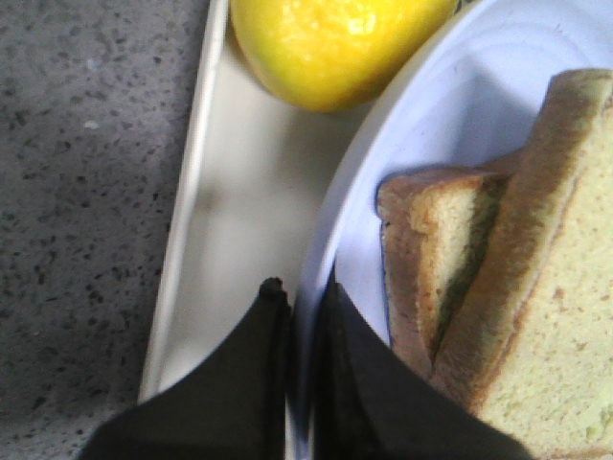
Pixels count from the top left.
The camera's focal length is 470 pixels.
Q1. Which is farther away in this picture, the surface at (358, 25) or the surface at (261, 152)?
A1. the surface at (261, 152)

Q2. Which is farther away in this picture, the surface at (402, 402) or the surface at (79, 432)?
A2. the surface at (79, 432)

Q3. The surface at (543, 198) — depth? Give it in cm.
A3. 12.2 cm

